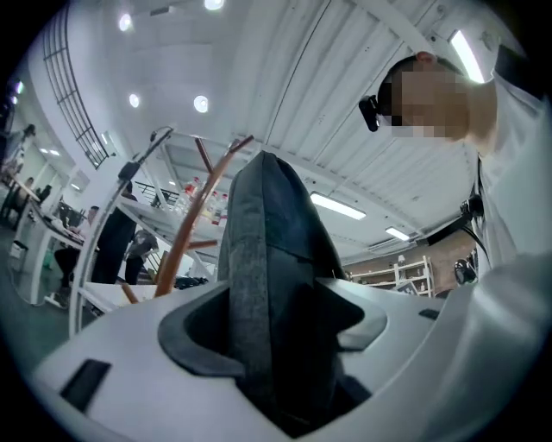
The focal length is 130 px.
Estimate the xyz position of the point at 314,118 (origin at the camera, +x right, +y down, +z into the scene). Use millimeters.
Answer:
(416, -1088, 1160)

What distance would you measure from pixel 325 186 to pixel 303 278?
2149 mm

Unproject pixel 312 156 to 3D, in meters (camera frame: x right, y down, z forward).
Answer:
(0.493, -0.843, 1.597)

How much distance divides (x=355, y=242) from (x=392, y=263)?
5.817 ft

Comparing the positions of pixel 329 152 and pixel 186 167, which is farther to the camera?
pixel 329 152

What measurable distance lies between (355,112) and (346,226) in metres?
2.47

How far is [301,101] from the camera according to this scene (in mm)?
1021

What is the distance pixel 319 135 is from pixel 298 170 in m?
0.51

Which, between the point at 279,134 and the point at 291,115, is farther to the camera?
the point at 279,134

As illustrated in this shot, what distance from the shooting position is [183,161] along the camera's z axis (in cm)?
68.7

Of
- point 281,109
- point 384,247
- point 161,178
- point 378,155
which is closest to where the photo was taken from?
point 281,109

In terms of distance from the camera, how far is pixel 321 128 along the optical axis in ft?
4.07

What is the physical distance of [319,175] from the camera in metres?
1.67

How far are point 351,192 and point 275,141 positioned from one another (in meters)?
1.36

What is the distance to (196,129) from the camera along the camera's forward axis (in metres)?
1.38

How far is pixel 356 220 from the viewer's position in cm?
263.7

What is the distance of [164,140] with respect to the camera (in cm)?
51.0

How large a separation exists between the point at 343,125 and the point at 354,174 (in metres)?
0.80

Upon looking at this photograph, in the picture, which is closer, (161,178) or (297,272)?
(297,272)

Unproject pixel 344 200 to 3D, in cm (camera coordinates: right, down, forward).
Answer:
(120.8, -33.8, 211.2)

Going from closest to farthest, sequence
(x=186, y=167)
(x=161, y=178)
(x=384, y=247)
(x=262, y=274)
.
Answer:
(x=262, y=274) → (x=186, y=167) → (x=161, y=178) → (x=384, y=247)

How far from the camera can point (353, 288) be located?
79 millimetres

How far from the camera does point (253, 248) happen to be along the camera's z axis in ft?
0.32
